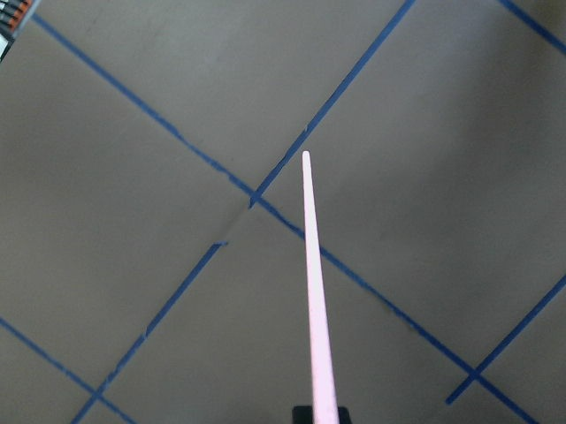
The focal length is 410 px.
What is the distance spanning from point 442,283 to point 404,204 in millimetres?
122

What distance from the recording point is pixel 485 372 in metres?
0.567

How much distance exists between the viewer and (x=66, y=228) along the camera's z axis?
0.592 metres

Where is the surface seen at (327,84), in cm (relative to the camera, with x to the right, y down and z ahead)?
(5.8, -16.8, 54.3)

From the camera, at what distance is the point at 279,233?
1.869ft

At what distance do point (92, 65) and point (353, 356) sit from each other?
0.546 metres

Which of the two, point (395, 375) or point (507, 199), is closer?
point (507, 199)

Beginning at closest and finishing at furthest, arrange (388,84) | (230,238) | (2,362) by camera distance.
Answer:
(388,84) < (230,238) < (2,362)

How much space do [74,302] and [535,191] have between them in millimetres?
664

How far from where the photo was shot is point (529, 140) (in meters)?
0.532

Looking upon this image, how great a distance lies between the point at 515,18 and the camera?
0.518 meters

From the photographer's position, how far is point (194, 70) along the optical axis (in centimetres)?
55.4

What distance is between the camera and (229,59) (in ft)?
1.801

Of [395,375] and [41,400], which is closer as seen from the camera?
[395,375]

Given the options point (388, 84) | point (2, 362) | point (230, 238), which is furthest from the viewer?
point (2, 362)

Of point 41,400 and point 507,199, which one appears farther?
point 41,400

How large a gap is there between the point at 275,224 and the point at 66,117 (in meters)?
0.330

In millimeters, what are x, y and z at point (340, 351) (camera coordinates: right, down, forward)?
(79, 200, 580)

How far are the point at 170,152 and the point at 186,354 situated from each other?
0.967ft

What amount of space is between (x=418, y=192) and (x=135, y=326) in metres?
0.447

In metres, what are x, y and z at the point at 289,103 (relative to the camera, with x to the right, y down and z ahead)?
(0.007, -0.144, 0.549)

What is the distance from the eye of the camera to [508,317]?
55.7cm

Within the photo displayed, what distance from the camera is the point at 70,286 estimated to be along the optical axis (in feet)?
1.975
